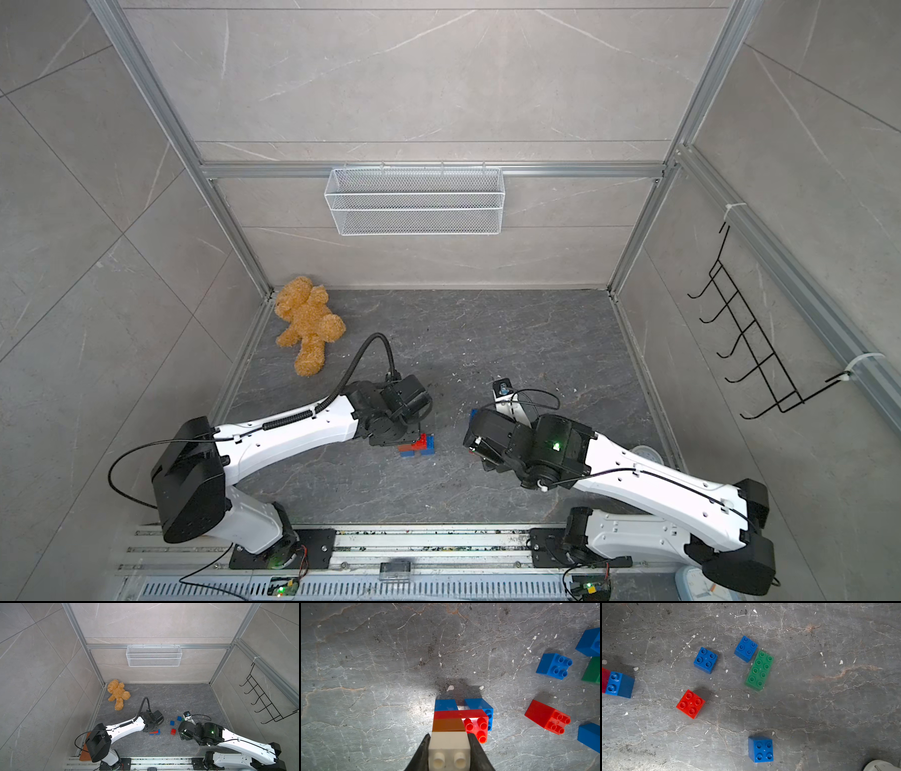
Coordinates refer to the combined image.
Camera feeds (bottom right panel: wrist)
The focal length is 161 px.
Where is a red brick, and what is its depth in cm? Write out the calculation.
Location: (691, 703)
Edge pixels: (681, 698), (700, 710)
Apparent size = √((700 - 681)² + (710 - 698)²) = 22 px
Physical size ≈ 3.2 cm
Depth = focal length · physical size / apparent size = 161 · 3.2 / 22 = 23.4 cm
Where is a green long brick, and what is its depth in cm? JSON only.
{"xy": [759, 670], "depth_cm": 28.9}
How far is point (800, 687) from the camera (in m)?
0.319
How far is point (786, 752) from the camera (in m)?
0.298
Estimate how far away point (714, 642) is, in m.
0.304
